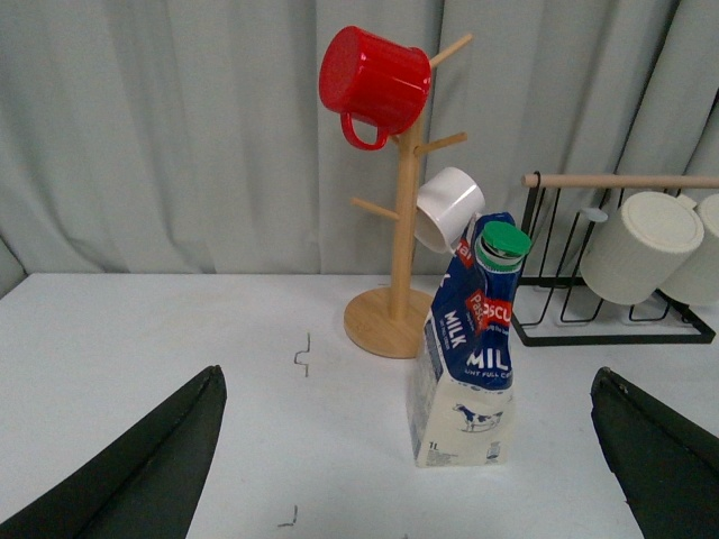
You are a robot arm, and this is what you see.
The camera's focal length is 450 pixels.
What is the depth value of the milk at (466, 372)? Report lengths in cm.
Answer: 29.6
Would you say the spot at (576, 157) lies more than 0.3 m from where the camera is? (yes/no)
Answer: Yes.
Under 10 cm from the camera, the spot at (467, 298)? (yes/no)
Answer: No.
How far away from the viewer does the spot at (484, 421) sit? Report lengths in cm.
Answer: 32.6
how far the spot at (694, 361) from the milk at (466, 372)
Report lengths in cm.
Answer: 36.1
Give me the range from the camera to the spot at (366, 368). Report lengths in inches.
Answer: 18.6
